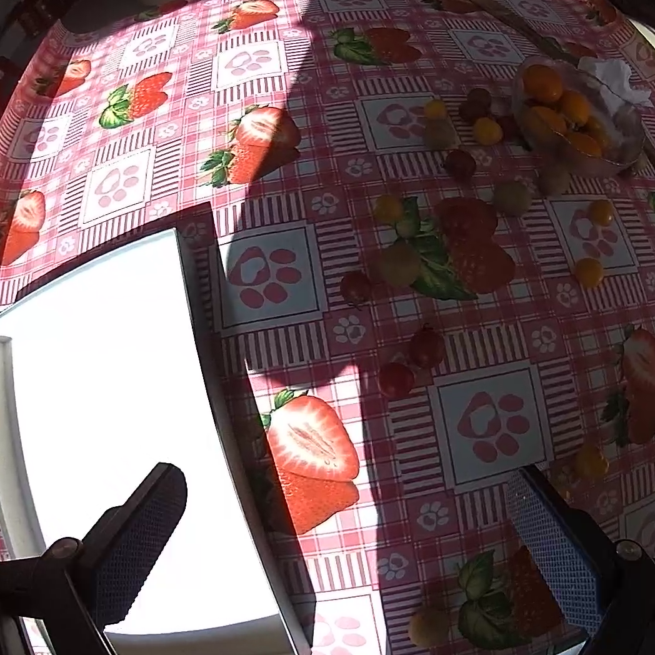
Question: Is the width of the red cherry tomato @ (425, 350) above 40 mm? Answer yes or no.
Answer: No.

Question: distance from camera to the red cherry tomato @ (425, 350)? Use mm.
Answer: 233

